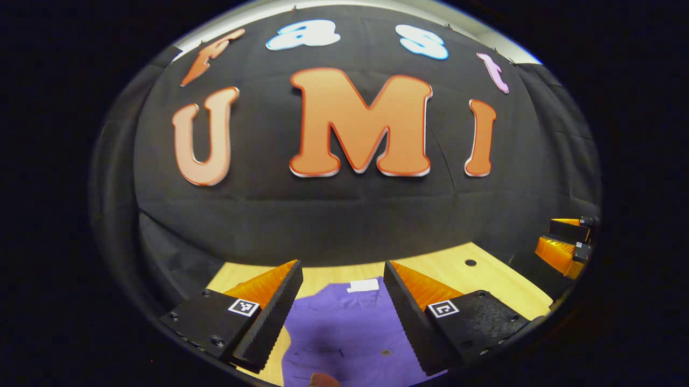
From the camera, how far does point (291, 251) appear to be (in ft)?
1.699

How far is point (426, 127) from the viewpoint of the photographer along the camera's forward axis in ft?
1.289

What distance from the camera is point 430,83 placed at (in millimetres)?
326

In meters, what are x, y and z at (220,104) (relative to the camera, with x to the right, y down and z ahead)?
(-0.347, -0.295, 0.321)

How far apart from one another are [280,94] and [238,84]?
0.151 metres

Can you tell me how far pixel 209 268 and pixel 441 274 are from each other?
957mm

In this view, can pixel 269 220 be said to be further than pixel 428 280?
Yes

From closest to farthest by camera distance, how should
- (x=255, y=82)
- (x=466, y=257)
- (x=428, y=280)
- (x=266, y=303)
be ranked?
1. (x=266, y=303)
2. (x=428, y=280)
3. (x=255, y=82)
4. (x=466, y=257)

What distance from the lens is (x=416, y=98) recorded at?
344 mm

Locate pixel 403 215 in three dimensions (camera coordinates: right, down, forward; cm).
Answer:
(17.9, 6.5, 50.0)

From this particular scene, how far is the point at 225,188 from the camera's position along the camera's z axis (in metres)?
0.409

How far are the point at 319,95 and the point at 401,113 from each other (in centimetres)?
20.1

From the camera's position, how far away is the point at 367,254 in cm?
56.6

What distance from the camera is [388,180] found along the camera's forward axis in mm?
434

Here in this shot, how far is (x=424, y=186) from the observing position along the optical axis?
46.5 cm

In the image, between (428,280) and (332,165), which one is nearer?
(428,280)

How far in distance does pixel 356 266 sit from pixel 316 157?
0.476 metres

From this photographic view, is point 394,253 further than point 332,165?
Yes

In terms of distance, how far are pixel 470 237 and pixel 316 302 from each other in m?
0.746

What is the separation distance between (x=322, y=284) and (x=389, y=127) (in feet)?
1.854

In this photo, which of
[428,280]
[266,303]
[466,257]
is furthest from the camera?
[466,257]

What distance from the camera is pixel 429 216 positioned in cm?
53.3

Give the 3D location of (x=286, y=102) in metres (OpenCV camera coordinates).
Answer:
(-0.141, -0.258, 0.344)
